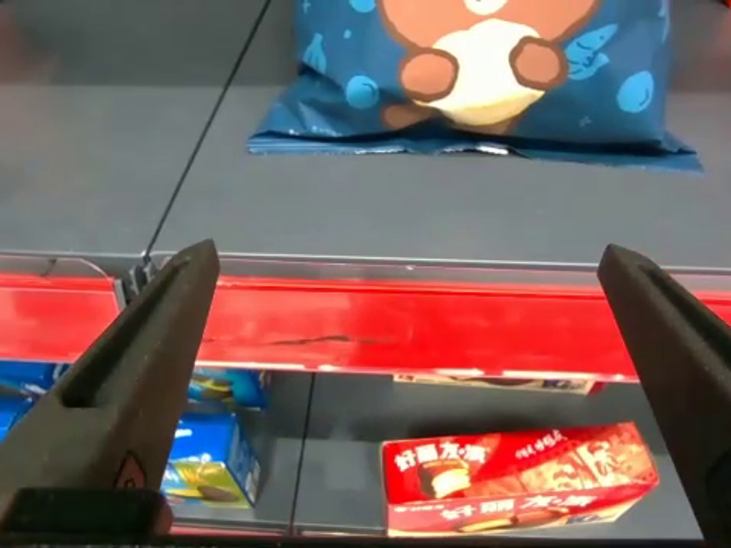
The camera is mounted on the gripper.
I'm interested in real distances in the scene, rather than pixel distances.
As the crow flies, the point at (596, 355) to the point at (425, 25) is 14.4 centimeters.
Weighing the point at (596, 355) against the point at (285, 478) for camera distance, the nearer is the point at (596, 355).
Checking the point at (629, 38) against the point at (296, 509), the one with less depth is the point at (629, 38).
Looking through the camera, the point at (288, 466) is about 53.0 centimeters away.
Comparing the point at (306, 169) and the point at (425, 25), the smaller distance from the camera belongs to the point at (425, 25).
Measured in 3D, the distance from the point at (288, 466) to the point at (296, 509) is 4.4 centimeters.
